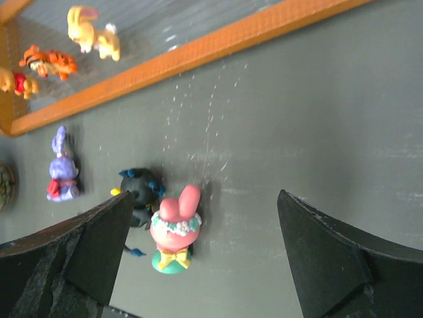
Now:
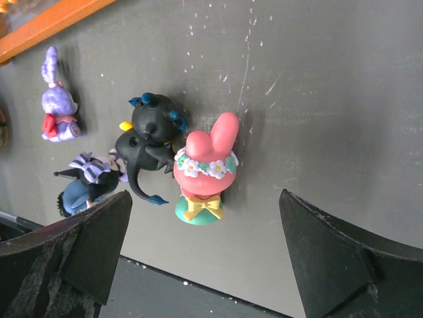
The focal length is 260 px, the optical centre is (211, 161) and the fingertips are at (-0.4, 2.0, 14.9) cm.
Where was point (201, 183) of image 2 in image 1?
[170, 239]
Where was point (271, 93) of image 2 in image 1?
[225, 169]
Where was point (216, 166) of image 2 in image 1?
[181, 226]
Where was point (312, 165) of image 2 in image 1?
[256, 225]
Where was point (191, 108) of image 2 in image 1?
[167, 177]
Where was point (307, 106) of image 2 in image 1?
[250, 180]
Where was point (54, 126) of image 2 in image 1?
[58, 189]
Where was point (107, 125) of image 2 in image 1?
[101, 188]
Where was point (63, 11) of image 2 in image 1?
[74, 102]
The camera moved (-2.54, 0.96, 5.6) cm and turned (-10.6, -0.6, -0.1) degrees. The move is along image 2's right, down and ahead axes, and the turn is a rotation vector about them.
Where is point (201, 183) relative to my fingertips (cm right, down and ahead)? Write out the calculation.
Match in image 1: (170, 239)
Lens distortion: small
Corrected for the turn = (170, 239) rotated by (10.6, 0.6, 0.1) degrees = (174, 189)
Shift in x = 174 - 201 = -27 px
Pixels from centre = 174 - 211 = -37 px
Depth = (focal length * move right - pixels from centre * move ahead) / shift = (260 * (-2.54) - (-37) * 5.6) / (-27) = (-660.4 - (-207.2)) / (-27) = -453.2 / (-27) = 16.8 cm
Right of the camera = (x - centre x) * depth / focal length = (201 - 211) * 16.8 / 260 = -0.6 cm
Down from the camera = (y - centre y) * depth / focal length = (183 - 161) * 16.8 / 260 = 1.4 cm
Offset = (right, down, depth) - fingertips = (-0.6, 1.4, 16.8) - (-0.4, 2.0, 14.9) = (-0.2, -0.6, 1.9) cm
Between the fingers? no
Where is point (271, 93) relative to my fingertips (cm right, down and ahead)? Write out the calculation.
Match in image 1: (225, 169)
Lens distortion: small
Corrected for the turn = (225, 169) rotated by (10.6, 0.6, 0.1) degrees = (228, 121)
Shift in x = 228 - 271 = -43 px
Pixels from centre = 228 - 211 = 17 px
Depth = (focal length * move right - pixels from centre * move ahead) / shift = (260 * (-2.54) - 17 * 5.6) / (-43) = (-660.4 - 95.2) / (-43) = -755.6 / (-43) = 17.6 cm
Right of the camera = (x - centre x) * depth / focal length = (271 - 211) * 17.6 / 260 = 4.1 cm
Down from the camera = (y - centre y) * depth / focal length = (93 - 161) * 17.6 / 260 = -4.6 cm
Offset = (right, down, depth) - fingertips = (4.1, -4.6, 17.6) - (-0.4, 2.0, 14.9) = (4.5, -6.6, 2.7) cm
Between the fingers? no
